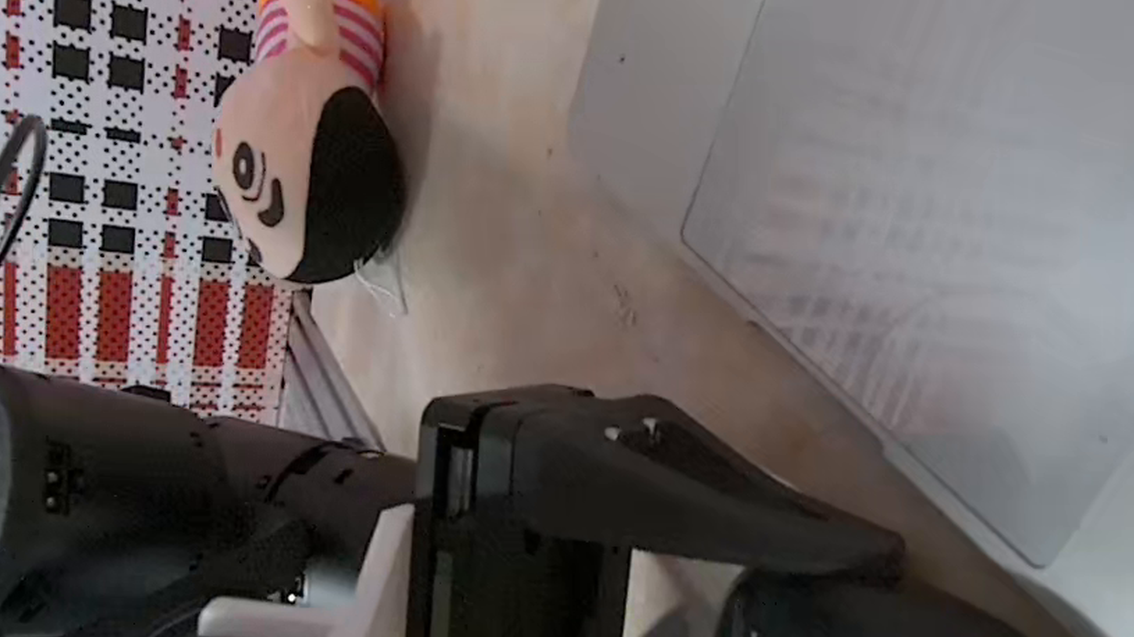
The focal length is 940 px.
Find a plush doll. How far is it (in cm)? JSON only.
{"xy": [309, 177], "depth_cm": 47.0}
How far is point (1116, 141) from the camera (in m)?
0.160
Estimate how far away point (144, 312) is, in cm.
71.4
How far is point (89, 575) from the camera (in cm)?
21.4
